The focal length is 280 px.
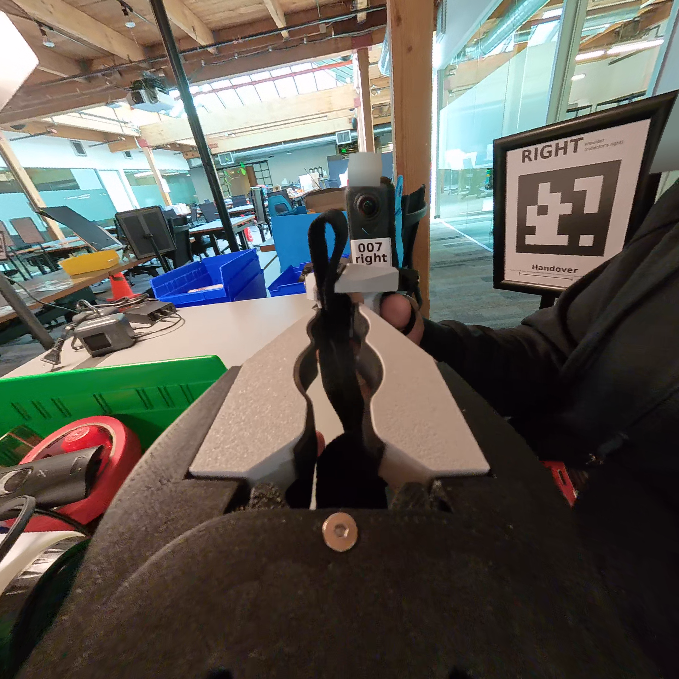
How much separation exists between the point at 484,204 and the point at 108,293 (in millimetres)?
5315

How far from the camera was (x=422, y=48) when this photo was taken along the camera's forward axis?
126.3cm

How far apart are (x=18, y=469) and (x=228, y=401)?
0.290m

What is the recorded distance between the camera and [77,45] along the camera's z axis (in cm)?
395.1

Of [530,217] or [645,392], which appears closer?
[645,392]

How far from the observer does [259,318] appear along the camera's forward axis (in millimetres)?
589

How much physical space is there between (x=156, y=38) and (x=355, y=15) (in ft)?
9.404

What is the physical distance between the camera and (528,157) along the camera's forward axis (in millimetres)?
516

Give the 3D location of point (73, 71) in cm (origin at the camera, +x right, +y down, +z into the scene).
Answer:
(-398.6, -401.2, 426.1)

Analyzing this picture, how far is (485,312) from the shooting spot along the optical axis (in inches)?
87.28

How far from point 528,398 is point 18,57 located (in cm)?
80.0

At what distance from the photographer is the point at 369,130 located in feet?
16.365

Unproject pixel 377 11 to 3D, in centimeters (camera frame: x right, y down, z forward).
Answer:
(54.7, -467.1, 406.1)

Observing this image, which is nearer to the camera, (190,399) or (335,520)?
(335,520)

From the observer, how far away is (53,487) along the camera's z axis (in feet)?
0.724

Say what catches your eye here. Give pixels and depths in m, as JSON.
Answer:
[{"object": "black-framed marker sign", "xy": [573, 205], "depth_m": 0.500}, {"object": "red tape roll", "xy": [114, 453], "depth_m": 0.255}, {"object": "wooden post", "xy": [407, 147], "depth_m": 1.433}]

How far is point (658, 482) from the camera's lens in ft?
0.590

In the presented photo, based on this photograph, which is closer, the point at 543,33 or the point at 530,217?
the point at 530,217
